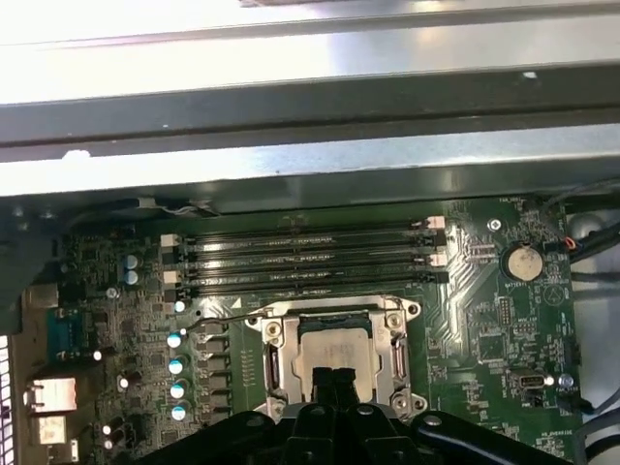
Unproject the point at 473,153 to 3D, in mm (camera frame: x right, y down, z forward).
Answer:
(34, -17, 79)

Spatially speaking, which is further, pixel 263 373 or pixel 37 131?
pixel 263 373

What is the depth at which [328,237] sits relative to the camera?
225 mm

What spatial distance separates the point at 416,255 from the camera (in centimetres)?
22.2

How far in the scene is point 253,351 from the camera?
0.225 m

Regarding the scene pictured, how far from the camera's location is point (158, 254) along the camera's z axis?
227 millimetres

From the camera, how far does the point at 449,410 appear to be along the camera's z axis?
22.4 cm

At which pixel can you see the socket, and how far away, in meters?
(270, 334), 0.218 meters

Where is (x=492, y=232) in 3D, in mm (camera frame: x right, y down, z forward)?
(110, -3, 227)

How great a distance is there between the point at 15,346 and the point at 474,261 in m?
0.252

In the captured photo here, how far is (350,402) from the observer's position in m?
0.128

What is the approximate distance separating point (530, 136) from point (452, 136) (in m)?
0.016

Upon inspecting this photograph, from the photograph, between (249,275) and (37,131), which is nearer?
(37,131)

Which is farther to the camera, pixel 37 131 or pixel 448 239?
pixel 448 239

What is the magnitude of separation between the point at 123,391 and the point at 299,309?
0.375 ft

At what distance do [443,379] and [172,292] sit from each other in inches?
6.40

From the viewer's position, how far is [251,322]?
0.224 metres

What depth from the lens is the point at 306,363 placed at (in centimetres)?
21.7
